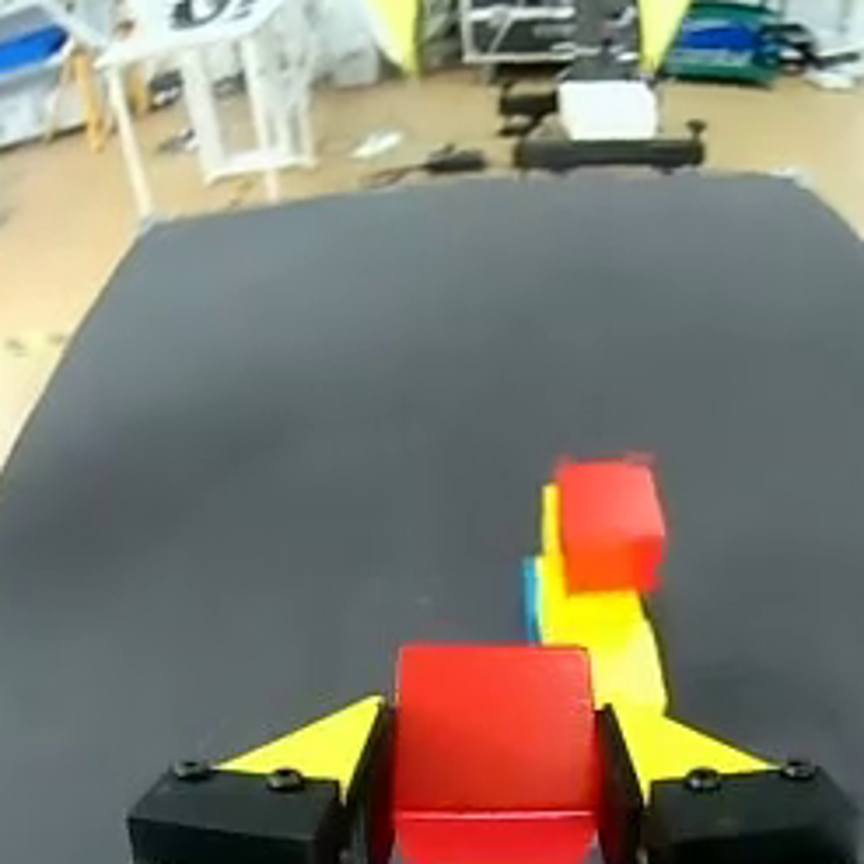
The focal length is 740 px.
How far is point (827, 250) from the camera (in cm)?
59.1
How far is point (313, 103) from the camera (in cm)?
344.9
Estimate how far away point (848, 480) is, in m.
0.391
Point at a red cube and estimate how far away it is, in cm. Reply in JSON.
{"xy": [606, 498], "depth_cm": 22.8}
